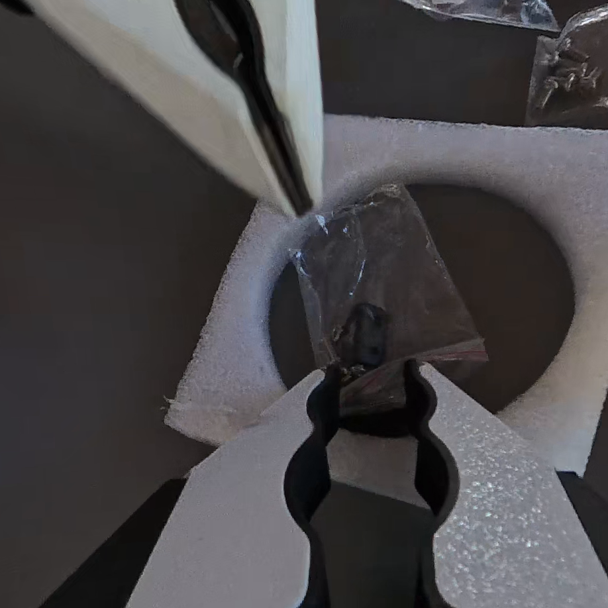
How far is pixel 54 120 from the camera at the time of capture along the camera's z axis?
0.920 feet

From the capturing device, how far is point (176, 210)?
22.4 cm

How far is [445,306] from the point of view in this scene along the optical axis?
159mm

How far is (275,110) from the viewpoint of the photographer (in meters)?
0.125

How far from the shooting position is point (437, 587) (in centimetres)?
6.5

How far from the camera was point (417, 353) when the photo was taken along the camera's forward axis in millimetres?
155

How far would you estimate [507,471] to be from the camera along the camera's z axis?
8.7 centimetres

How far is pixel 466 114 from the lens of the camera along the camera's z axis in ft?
0.634
